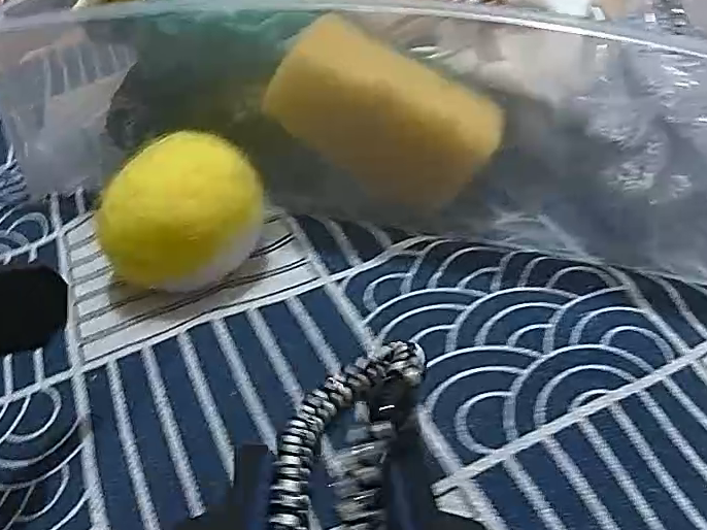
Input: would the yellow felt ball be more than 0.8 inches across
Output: Yep
